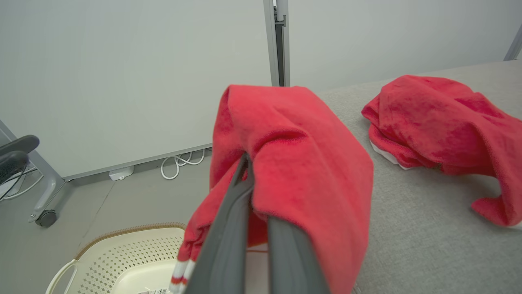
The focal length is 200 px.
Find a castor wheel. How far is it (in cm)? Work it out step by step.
Position in the image: (45, 218)
Edges: (41, 226), (54, 210)
Apparent size = √((54 - 41)² + (226 - 210)²) = 21 px
Physical size ≈ 6.8 cm
Depth = focal length · physical size / apparent size = 200 · 6.8 / 21 = 64.8 cm
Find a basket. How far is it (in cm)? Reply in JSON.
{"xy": [122, 257], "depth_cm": 51.2}
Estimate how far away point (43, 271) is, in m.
0.575
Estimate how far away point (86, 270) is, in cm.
45.0
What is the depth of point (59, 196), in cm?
83.1
